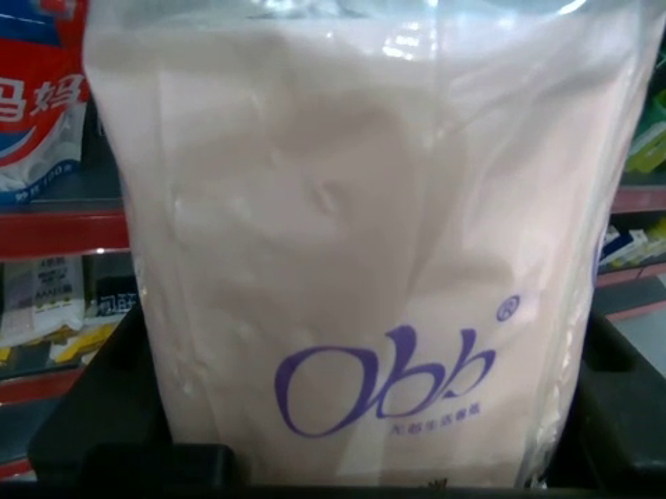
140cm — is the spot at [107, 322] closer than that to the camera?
yes
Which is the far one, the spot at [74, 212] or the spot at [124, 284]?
the spot at [124, 284]
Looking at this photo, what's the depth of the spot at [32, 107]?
~28.1cm
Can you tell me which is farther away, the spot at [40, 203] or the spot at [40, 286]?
the spot at [40, 286]
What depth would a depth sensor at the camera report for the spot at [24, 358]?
~63.9cm
